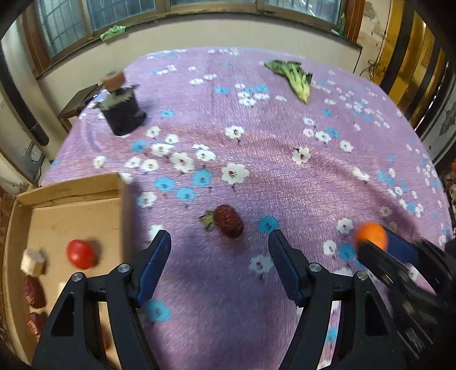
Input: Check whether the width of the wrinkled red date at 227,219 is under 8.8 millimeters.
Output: Nope.
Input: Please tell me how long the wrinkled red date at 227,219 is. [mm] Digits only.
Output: 32
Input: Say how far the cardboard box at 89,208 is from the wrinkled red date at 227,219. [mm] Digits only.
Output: 157
